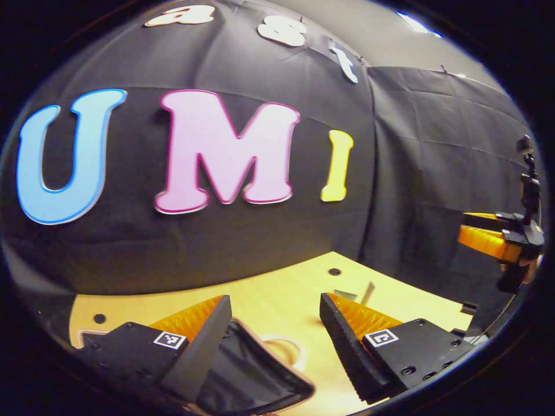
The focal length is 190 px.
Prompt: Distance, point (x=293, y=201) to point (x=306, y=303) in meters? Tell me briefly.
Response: Around 0.343 m, point to point.

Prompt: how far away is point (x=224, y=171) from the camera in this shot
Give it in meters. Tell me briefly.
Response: 0.395 m from the camera.

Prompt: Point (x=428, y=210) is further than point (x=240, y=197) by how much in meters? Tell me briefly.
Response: Something like 0.236 m.

